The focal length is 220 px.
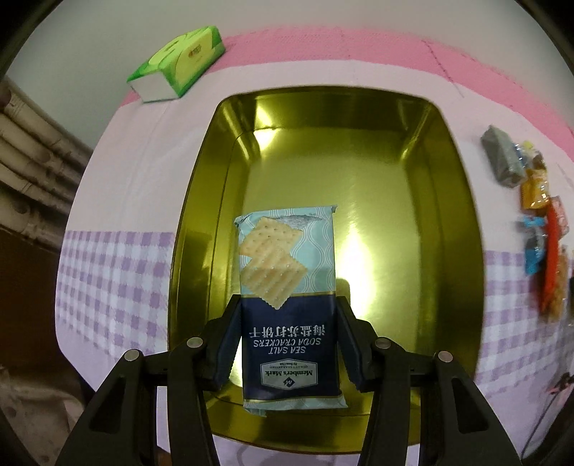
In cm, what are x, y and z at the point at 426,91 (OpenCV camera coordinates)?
(16.9, -18.4, 18.2)

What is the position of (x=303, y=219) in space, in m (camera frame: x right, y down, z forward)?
(0.008, -0.012, 0.116)

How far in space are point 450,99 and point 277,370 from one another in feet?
1.076

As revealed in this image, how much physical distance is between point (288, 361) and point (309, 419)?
0.075 meters

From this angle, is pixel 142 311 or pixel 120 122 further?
pixel 120 122

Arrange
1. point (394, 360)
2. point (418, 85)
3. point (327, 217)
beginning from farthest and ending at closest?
point (418, 85) → point (327, 217) → point (394, 360)

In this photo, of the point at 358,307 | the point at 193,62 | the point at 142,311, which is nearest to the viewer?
the point at 358,307

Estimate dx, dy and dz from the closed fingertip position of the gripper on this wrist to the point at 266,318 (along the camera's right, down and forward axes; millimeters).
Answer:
(-10, 3, -26)

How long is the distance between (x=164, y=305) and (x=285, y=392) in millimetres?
123

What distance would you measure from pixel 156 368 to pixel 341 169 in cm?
17.4

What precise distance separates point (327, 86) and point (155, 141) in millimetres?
207

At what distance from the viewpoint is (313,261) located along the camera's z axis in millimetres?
110

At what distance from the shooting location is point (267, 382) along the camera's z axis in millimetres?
94

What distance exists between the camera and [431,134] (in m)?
0.143

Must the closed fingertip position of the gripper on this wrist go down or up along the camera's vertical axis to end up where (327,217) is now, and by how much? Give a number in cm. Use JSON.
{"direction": "up", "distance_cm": 4.8}

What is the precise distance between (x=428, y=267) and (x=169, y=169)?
0.249 metres

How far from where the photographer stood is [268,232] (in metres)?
0.116

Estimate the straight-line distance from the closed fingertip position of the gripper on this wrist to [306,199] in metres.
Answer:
0.076

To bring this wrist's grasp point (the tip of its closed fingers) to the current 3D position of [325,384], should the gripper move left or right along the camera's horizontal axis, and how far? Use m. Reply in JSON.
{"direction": "right", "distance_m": 0.019}

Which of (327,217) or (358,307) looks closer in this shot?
(327,217)

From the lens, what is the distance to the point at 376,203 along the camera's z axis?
15.5 cm

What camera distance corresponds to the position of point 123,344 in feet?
0.512

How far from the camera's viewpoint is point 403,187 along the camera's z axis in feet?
0.510

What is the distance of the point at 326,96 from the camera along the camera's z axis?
14.1 centimetres

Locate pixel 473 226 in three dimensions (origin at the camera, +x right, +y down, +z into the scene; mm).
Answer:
(125, -10, 111)

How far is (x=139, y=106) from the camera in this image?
0.254 m
